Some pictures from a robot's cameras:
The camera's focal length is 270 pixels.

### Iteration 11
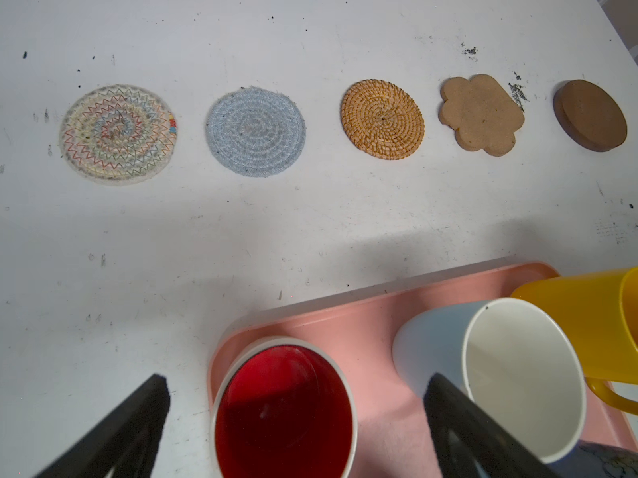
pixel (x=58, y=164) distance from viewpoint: 22.9 centimetres
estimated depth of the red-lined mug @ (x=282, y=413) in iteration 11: 21.8 centimetres

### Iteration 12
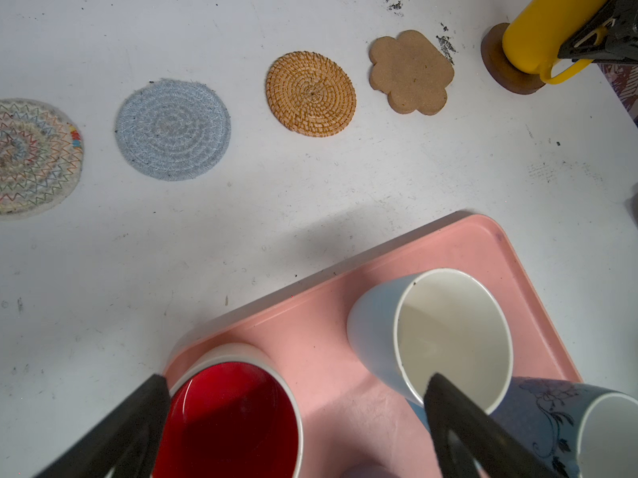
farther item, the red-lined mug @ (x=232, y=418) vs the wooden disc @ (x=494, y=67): the wooden disc
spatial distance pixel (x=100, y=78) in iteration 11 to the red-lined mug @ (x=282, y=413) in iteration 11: 35.7 centimetres

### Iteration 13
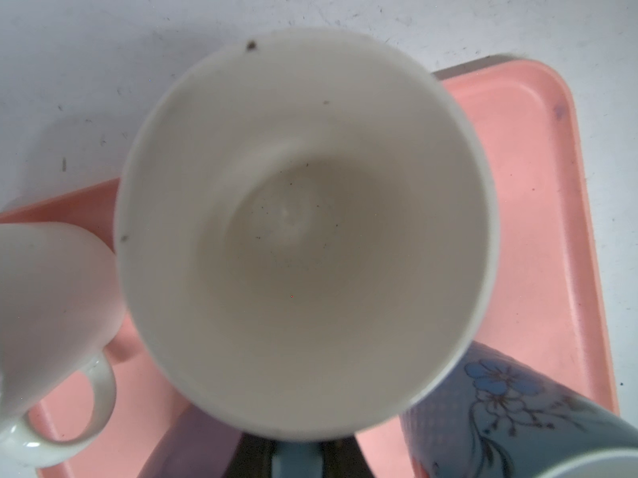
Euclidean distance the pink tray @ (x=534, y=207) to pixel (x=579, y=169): 2.9 centimetres
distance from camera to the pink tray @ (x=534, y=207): 19.0 centimetres
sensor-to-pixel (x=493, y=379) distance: 12.0 centimetres

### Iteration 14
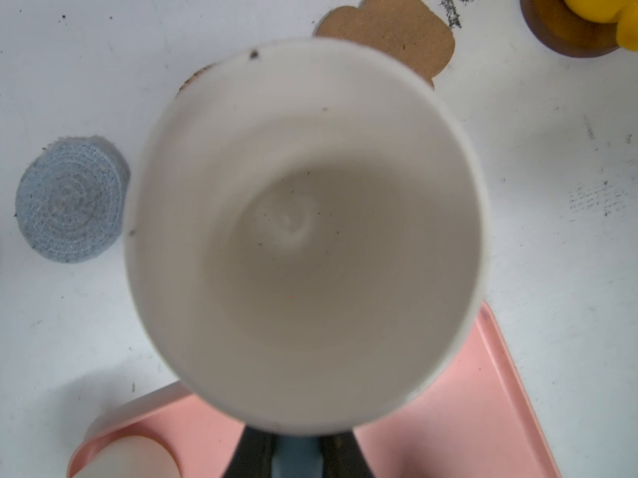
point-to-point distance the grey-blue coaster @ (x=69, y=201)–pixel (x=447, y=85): 35.4 centimetres
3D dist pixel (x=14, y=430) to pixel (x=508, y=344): 44.6 centimetres
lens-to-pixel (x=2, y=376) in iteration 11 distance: 18.2 centimetres
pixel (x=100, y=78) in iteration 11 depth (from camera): 26.1 centimetres
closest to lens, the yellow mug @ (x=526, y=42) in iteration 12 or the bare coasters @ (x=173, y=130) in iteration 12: the bare coasters
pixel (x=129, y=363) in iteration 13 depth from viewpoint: 17.1 centimetres
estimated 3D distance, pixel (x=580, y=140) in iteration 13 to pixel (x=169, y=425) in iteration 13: 33.0 centimetres
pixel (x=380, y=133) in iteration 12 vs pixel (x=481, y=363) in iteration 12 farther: pixel (x=380, y=133) in iteration 12
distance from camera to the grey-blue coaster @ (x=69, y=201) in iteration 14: 22.3 centimetres
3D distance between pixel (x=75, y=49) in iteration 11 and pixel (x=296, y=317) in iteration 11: 35.4 centimetres
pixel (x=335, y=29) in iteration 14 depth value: 23.9 centimetres
